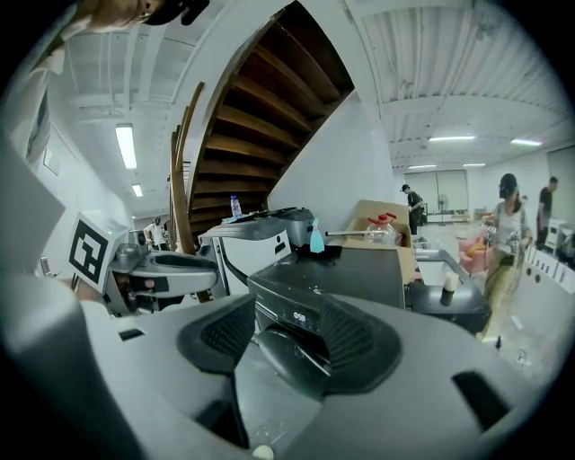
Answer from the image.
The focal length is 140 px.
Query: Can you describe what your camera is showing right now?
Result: A fisheye view past the gripper's dark jaws shows a white-walled workspace with a wooden staircase, black and grey equipment, an open cardboard box holding clear bottles with red tops, and a few people in the background.
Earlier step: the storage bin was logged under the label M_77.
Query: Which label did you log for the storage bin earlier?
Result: M_77
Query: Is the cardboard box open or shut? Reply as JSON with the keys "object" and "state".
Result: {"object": "cardboard box", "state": "open"}
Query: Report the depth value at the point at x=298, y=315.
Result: 38.2 centimetres
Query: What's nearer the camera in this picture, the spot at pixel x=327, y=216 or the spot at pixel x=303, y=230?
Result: the spot at pixel x=303, y=230
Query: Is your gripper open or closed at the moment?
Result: The gripper is open, with a gap between its two jaws.
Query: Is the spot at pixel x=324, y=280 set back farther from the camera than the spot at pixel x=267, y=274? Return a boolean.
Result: false
